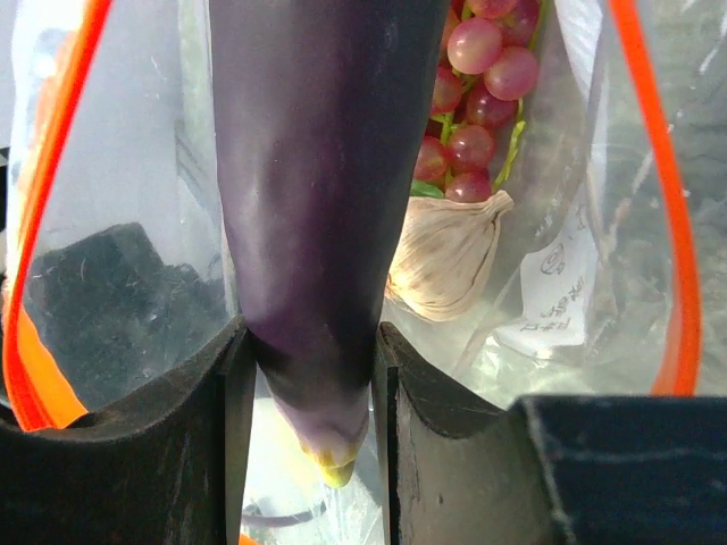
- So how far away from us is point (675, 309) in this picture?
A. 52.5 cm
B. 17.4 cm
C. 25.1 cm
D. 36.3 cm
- B. 17.4 cm
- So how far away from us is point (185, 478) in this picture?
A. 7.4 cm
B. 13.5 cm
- A. 7.4 cm
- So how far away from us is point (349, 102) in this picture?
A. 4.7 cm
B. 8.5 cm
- B. 8.5 cm
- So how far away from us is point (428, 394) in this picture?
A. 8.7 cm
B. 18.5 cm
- A. 8.7 cm
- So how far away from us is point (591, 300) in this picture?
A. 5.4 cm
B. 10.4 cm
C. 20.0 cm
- C. 20.0 cm
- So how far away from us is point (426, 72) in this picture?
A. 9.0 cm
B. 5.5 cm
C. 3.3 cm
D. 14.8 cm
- A. 9.0 cm
